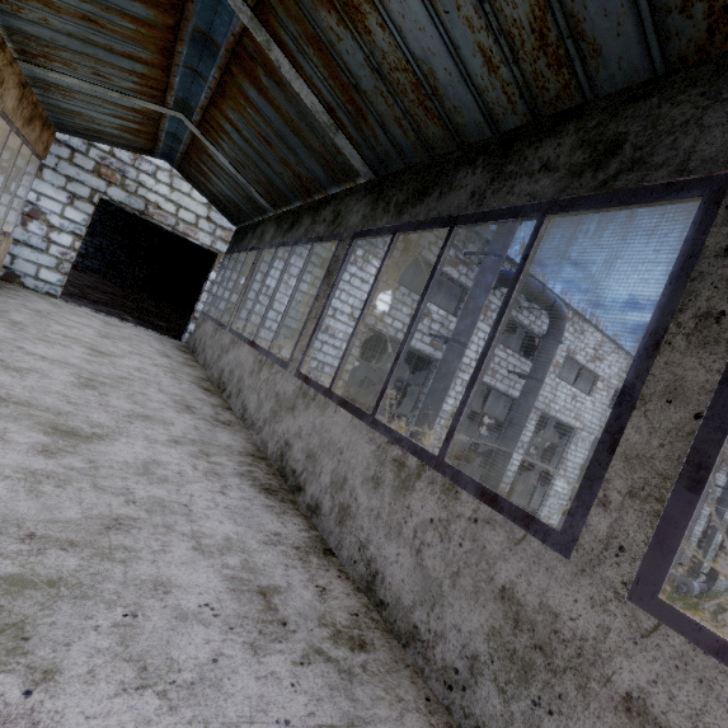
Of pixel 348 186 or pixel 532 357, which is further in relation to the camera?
pixel 532 357

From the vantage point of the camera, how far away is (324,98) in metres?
3.56

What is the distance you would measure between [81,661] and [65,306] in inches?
325

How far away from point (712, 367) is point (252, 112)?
491 cm

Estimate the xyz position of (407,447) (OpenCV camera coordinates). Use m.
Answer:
(0.26, 0.49, 2.35)

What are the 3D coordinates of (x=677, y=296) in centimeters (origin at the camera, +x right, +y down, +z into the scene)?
(115, -25, 147)

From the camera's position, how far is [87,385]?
12.5ft

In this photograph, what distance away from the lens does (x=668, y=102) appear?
1.76m

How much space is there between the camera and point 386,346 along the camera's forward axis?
33.4 m

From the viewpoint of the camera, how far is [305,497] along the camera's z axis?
120 inches

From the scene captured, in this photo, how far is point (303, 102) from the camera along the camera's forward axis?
381cm

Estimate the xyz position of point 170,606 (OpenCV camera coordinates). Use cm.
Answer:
(-76, 96, 160)

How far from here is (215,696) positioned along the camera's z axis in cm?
130

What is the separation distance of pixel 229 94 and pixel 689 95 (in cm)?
446

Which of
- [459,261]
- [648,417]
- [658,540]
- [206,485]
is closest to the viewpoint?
[658,540]

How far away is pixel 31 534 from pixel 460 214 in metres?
2.83

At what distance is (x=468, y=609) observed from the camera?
5.58 feet

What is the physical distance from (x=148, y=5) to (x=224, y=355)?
4.10 metres

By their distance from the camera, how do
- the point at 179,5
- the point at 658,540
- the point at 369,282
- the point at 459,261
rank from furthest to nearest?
the point at 459,261 → the point at 369,282 → the point at 179,5 → the point at 658,540

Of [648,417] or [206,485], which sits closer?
[648,417]

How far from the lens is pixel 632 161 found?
1803 millimetres

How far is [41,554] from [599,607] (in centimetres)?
206

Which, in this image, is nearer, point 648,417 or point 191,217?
point 648,417
